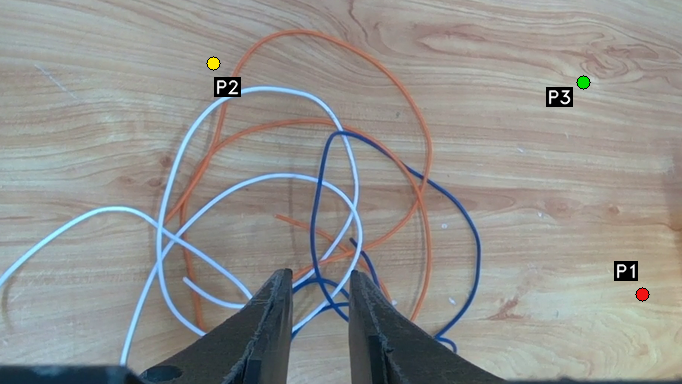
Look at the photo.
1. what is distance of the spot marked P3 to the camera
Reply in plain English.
It's 329 millimetres away.
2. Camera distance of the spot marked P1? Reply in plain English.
Its depth is about 313 millimetres.
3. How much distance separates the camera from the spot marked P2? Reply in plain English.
About 229 millimetres.
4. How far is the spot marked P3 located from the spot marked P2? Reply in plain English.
Straight line: 242 millimetres.
